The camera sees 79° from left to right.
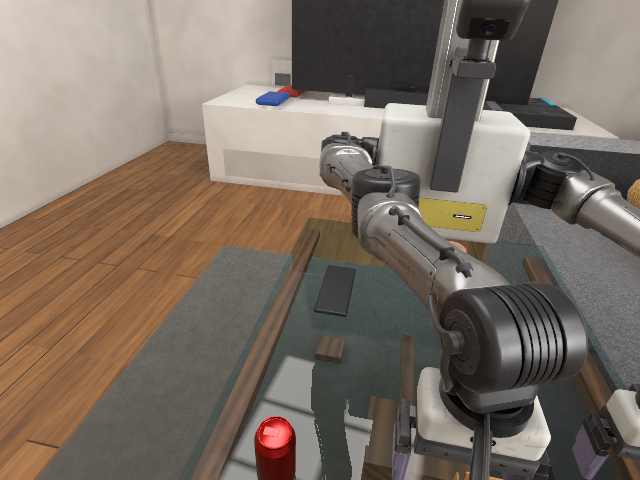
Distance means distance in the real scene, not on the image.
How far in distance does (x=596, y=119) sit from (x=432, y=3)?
169.3 cm

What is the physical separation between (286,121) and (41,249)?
5.434 feet

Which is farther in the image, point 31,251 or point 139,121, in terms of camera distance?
point 139,121

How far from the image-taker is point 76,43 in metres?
2.645

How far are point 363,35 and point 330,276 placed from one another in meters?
2.184

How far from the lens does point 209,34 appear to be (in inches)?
131.80

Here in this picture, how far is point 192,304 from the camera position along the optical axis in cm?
173.6

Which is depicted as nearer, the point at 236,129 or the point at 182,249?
the point at 182,249

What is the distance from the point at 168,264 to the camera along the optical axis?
202.8cm

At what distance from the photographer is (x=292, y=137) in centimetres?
272.6

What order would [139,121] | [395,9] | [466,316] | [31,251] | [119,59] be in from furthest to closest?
[139,121], [119,59], [395,9], [31,251], [466,316]

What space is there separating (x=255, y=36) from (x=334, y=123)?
131.9 cm

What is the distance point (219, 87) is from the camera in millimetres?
3558

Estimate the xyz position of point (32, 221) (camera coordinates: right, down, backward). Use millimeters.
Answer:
(-1763, -113, -2370)

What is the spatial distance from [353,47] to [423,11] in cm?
50.4

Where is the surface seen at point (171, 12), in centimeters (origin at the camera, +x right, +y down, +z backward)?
(-127.6, -195.4, -331.9)

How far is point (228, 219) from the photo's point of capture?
2.485m

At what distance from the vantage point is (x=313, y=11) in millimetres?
2673

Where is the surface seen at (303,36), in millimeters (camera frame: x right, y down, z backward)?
(-118, -1455, -2762)

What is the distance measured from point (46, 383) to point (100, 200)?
1.598 metres

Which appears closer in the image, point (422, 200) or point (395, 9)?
point (422, 200)

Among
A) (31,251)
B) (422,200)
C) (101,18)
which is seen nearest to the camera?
(422,200)

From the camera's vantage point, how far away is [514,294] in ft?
0.864
